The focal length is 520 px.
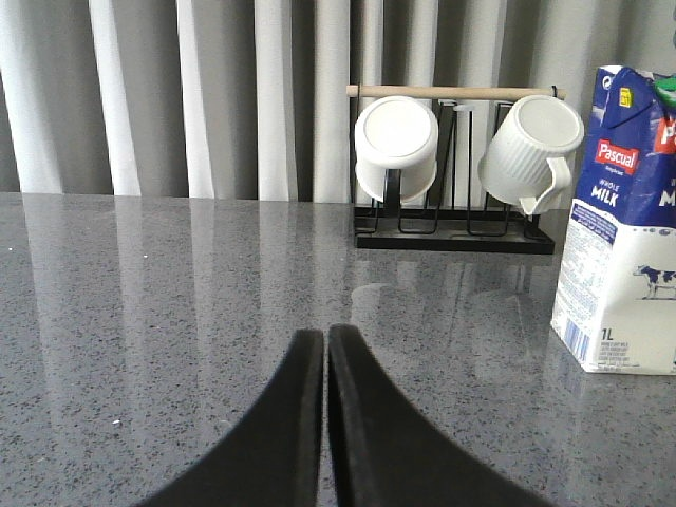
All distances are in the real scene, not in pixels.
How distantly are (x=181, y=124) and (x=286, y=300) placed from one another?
0.451 meters

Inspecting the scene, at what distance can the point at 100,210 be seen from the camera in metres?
0.714

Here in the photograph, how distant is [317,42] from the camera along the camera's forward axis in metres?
0.716

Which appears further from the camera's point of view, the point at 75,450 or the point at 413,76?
the point at 413,76

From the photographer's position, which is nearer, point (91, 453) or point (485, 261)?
point (91, 453)

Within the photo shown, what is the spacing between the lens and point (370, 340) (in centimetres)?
39.6

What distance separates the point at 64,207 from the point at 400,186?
480 millimetres

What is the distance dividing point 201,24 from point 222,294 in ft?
1.373

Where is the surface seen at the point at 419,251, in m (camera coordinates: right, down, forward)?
(0.091, 0.024, 0.581)

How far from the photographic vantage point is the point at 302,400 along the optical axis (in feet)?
0.267

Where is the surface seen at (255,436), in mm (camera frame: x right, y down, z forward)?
(-11, 28, 71)

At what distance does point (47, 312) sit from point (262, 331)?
0.185m

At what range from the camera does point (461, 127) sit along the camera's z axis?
2.355 ft

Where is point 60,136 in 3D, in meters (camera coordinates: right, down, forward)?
(-0.417, -0.141, 0.784)

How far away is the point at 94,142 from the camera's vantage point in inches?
32.00

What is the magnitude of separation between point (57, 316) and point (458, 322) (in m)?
0.328

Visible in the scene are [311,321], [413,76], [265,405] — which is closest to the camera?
[265,405]

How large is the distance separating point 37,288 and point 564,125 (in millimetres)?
528

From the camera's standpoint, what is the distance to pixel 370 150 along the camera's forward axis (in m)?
0.529

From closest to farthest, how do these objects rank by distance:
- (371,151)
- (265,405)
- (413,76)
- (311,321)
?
(265,405), (311,321), (371,151), (413,76)

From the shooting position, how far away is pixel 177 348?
38.3 cm

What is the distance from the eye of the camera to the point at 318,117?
2.458ft
